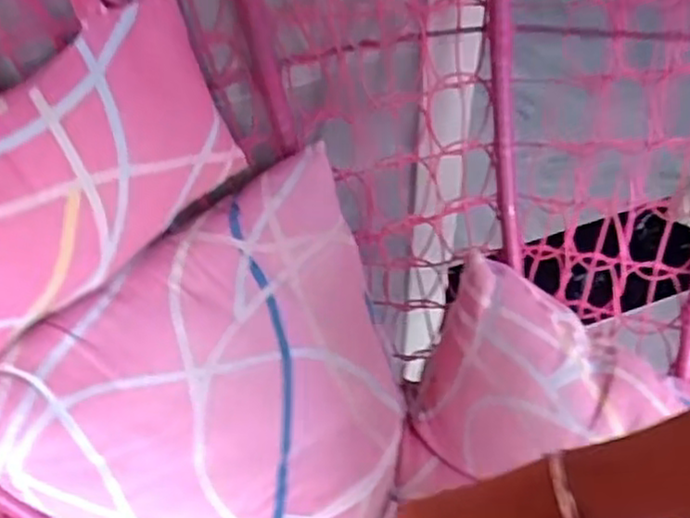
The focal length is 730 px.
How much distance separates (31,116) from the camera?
1.831 ft

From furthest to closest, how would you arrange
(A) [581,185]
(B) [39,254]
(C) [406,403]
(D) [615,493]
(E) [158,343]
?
(C) [406,403]
(A) [581,185]
(E) [158,343]
(B) [39,254]
(D) [615,493]

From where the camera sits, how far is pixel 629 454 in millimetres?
439

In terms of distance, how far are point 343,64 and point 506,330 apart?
31.6 cm

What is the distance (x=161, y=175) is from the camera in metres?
0.630

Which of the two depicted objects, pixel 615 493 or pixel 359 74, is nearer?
pixel 615 493

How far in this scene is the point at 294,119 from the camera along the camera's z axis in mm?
759

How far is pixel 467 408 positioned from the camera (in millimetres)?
759

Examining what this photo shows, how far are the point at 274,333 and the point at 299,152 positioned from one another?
18.4cm

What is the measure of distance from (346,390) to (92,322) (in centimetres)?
26.3

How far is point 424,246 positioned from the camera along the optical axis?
824 mm

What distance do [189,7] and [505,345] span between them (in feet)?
1.437

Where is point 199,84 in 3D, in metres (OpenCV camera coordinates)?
(-0.125, -0.150, 0.642)

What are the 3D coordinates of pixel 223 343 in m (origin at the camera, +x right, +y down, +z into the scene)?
(-0.116, 0.083, 0.704)

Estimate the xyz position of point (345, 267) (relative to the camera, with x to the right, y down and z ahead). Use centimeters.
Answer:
(0.1, 1.0, 77.2)

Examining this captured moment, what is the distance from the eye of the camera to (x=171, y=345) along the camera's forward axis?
2.246 feet

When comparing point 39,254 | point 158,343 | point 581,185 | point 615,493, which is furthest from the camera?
point 581,185

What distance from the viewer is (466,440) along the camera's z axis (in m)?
0.765

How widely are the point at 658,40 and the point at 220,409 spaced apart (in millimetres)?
521

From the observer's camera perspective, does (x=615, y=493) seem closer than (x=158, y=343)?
Yes

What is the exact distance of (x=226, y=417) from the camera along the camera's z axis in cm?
71.0

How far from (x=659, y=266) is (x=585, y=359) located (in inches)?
5.24
